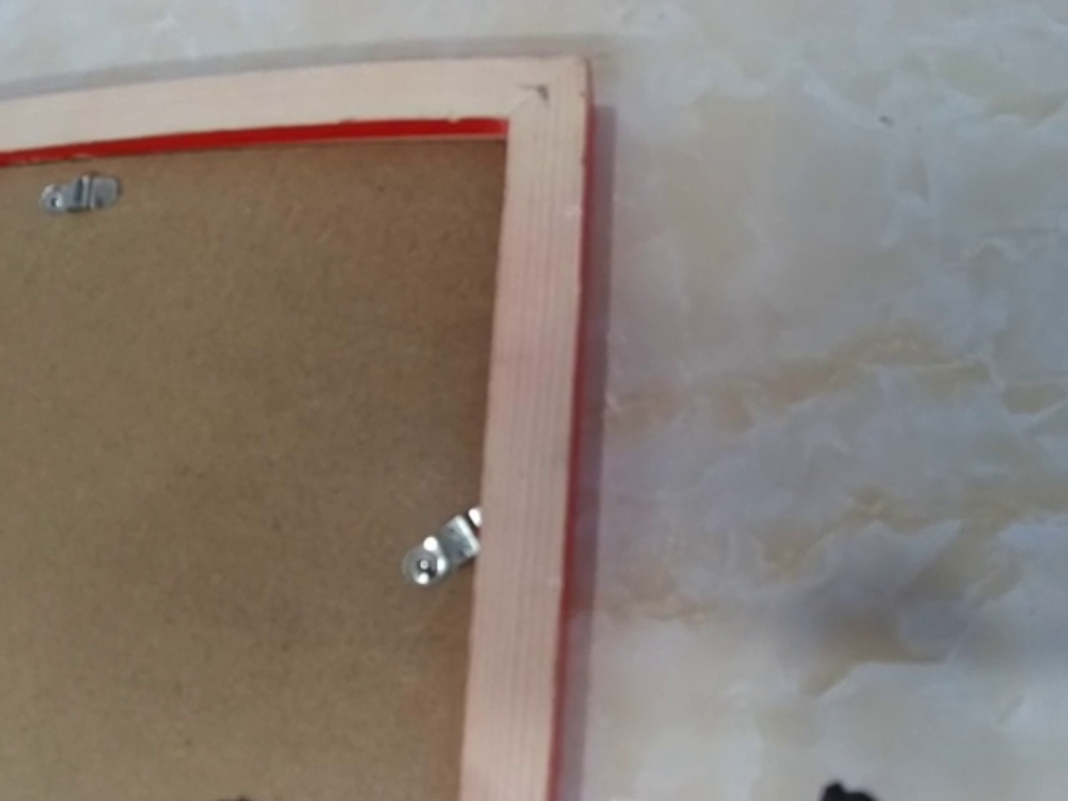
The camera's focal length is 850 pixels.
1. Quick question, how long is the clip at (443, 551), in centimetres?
~1.8 cm
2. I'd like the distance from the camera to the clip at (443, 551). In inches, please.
~6.4 in
